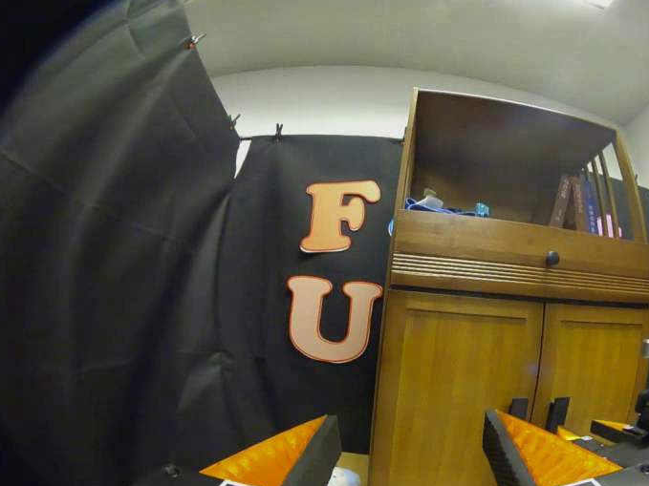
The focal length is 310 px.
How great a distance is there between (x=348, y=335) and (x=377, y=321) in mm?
113

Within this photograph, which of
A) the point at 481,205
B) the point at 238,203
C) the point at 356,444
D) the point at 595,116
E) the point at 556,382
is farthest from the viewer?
the point at 595,116

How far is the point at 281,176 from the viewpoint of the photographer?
1231 mm

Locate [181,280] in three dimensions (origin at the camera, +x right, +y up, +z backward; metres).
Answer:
(-0.464, -0.115, -0.896)

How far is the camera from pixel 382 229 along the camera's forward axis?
3.422ft

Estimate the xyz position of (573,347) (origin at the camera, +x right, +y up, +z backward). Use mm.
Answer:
(412, -194, -358)

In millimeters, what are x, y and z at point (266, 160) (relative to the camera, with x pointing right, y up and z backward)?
(-267, 403, -1282)

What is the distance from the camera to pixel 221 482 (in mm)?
66

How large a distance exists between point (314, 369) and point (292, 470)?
3.228ft

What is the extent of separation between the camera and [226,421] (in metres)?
0.868

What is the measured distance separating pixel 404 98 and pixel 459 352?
2260 millimetres

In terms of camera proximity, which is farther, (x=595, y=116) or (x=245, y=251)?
(x=595, y=116)

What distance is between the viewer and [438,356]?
43.5cm

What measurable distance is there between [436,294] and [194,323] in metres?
0.788

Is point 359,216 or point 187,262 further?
point 359,216

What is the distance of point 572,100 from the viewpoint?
1.727m

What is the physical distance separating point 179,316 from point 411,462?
79.6 cm

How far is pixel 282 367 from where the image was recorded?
101.3 centimetres

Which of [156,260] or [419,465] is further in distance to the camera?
[156,260]

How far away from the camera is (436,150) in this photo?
903 millimetres

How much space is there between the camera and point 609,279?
0.381 metres

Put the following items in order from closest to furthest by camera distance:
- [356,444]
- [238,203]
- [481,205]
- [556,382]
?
[556,382] → [481,205] → [356,444] → [238,203]

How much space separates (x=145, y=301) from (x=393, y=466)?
740 mm
